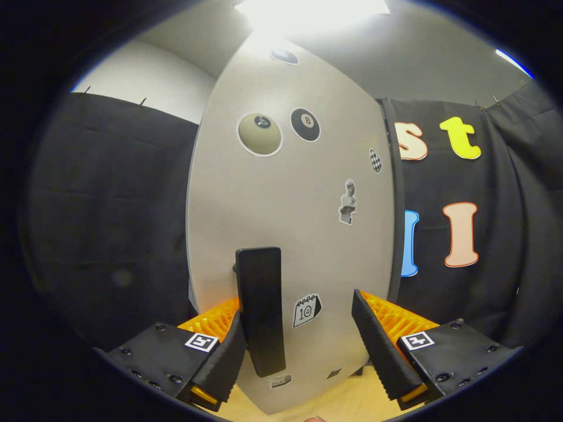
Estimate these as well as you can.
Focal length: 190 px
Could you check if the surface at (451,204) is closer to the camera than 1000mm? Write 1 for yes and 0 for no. 1
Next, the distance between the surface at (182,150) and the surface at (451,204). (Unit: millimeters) 1516mm
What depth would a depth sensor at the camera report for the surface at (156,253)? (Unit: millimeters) 867mm
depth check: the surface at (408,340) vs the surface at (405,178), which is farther the surface at (405,178)
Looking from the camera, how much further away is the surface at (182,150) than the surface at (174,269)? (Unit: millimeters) 170mm
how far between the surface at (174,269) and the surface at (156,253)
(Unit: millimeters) 150mm
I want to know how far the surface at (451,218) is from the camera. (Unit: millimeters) 561mm
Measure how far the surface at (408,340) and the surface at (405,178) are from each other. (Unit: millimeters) 822mm
